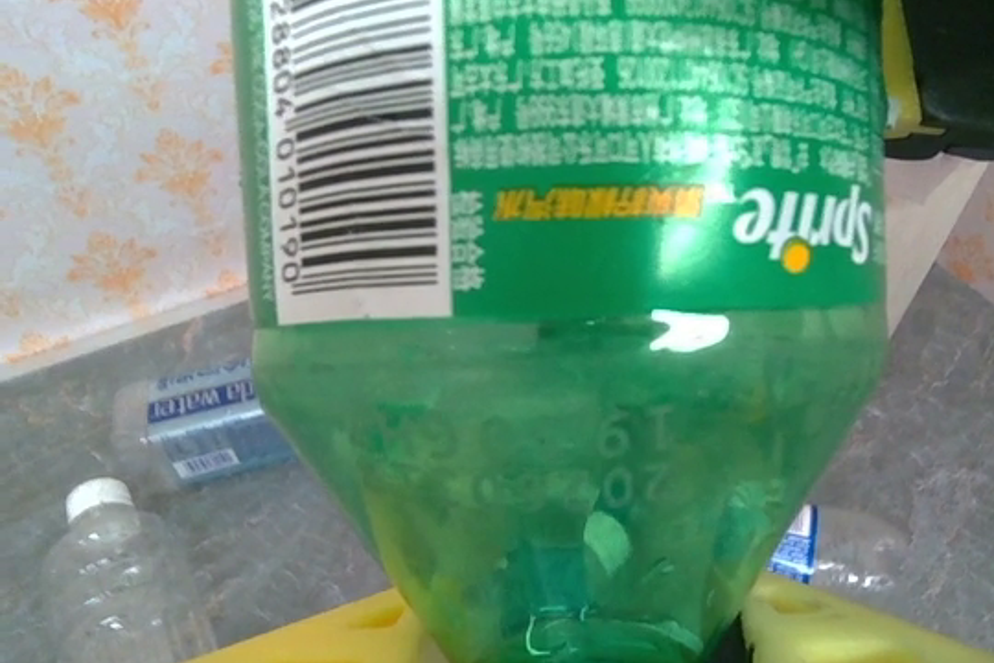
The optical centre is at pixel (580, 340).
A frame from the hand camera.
**In the camera frame (x right, y down, z forward), what are the coordinates of the green bottle if the origin is placed at the point where the gripper's fingertips meet? Use centimetres.**
(-0.3, -4.9, -3.9)

